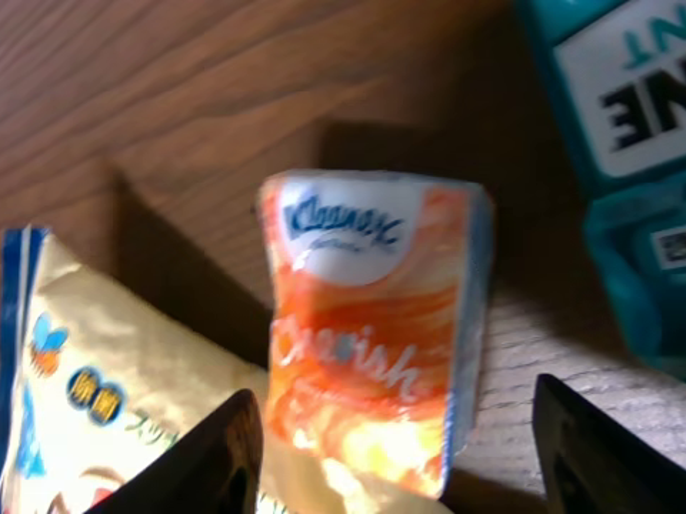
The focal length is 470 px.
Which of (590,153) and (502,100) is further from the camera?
(502,100)

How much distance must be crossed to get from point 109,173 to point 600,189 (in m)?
0.18

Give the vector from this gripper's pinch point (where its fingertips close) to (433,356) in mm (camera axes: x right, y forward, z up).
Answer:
(12, 4, 13)

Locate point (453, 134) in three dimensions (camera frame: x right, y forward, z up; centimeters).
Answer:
(2.8, 11.6, 3.1)

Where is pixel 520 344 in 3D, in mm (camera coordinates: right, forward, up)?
(46, 115, -23)

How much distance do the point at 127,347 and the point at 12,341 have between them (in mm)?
43

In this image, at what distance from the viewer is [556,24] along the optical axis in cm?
7.2

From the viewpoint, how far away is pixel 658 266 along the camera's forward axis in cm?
6.7

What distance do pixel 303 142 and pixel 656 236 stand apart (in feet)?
0.33

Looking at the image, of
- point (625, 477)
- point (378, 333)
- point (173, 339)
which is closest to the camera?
point (625, 477)

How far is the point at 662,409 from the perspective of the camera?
0.328 ft

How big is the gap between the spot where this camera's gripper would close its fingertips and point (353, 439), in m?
0.02

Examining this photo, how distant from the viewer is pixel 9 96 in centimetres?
22.2

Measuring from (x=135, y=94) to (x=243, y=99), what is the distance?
5.3 centimetres

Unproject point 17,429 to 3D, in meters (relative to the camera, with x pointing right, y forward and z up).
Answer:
(-0.100, 0.152, -0.054)

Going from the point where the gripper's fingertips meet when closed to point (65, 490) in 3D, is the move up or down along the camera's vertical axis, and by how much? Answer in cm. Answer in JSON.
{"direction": "down", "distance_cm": 3.2}

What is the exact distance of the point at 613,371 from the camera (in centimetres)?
10.4

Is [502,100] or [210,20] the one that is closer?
[502,100]

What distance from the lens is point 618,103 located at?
6.8 cm

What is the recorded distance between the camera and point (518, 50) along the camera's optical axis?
10.4 centimetres

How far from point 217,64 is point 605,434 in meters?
0.15

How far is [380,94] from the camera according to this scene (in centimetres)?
12.4

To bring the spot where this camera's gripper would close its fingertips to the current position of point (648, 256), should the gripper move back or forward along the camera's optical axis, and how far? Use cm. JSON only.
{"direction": "back", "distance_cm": 2.7}

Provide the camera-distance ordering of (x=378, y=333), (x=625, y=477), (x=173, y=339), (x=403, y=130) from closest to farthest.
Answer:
(x=625, y=477)
(x=378, y=333)
(x=403, y=130)
(x=173, y=339)

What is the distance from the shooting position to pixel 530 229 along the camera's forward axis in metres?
0.11

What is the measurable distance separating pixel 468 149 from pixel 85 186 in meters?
0.17

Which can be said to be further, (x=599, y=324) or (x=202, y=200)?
(x=202, y=200)
